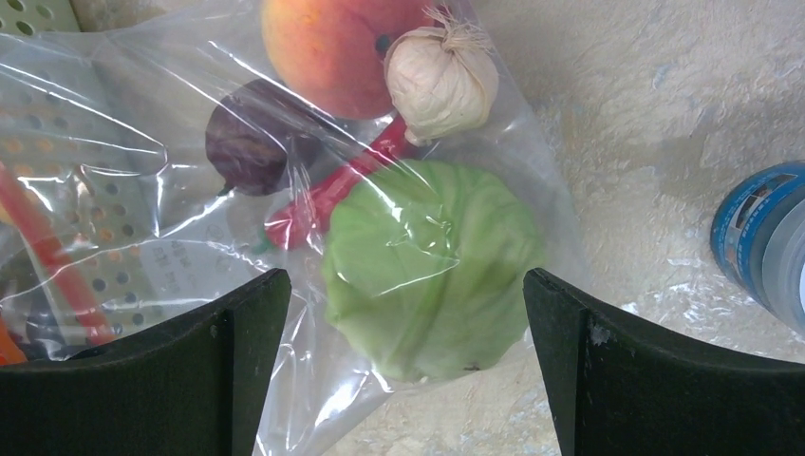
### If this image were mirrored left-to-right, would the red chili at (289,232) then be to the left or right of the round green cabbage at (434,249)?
right

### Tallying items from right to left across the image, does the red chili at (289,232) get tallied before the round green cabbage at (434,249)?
no

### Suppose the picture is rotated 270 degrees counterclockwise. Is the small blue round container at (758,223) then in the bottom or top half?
bottom

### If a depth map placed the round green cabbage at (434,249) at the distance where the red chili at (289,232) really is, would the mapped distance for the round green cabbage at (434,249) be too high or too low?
too high

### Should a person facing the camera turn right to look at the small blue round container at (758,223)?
no

